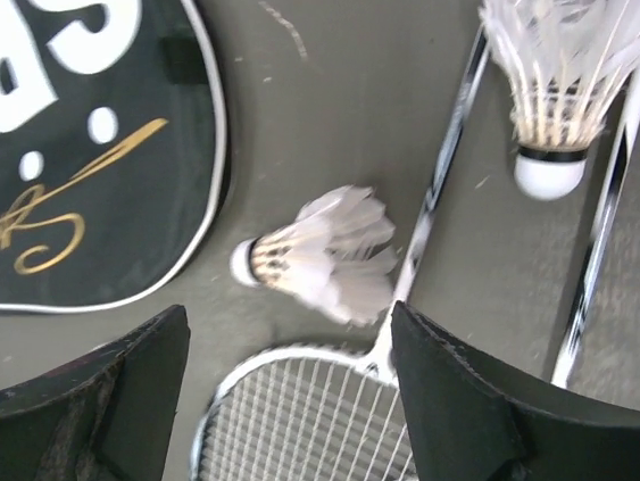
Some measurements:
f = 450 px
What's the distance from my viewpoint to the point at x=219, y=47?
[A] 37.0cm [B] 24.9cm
[B]
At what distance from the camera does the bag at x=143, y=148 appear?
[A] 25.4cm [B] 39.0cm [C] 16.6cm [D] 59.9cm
[A]
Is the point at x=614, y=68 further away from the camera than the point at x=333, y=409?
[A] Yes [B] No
[B]
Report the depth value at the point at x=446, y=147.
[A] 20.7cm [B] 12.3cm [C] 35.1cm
[A]
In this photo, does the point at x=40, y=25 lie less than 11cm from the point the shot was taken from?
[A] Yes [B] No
[B]
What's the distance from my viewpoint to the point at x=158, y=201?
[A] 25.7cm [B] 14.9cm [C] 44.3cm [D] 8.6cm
[A]
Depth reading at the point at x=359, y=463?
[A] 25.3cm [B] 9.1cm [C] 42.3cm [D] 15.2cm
[A]
